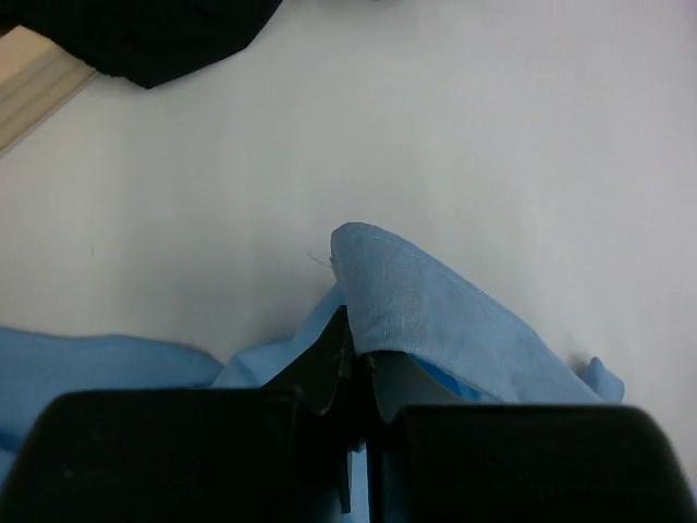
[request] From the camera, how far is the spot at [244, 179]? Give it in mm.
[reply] 302 mm
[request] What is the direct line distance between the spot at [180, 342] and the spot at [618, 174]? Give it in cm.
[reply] 47.0 cm
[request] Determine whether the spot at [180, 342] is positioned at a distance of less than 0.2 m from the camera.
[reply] no
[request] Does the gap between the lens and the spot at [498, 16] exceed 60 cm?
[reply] no
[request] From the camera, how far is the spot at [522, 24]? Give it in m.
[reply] 0.441 m
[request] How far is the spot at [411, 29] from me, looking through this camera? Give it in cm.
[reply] 38.2 cm
